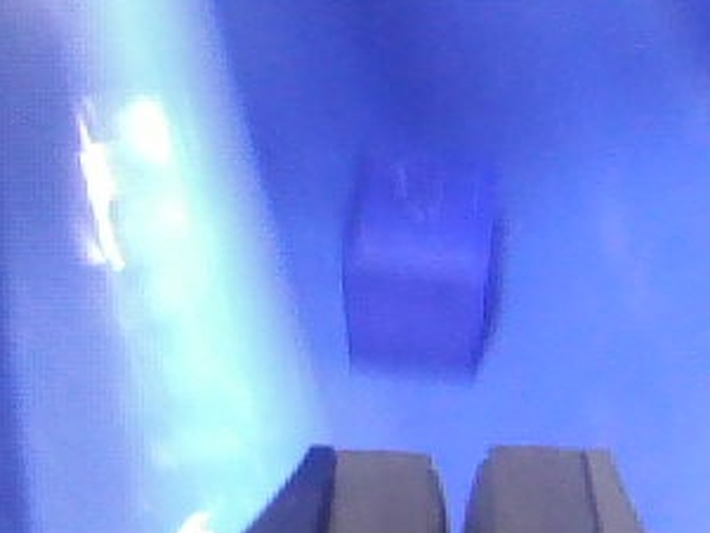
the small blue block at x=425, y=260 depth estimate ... 34.2 cm
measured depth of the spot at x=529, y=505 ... 10.2 cm
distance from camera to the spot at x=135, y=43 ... 46.7 cm
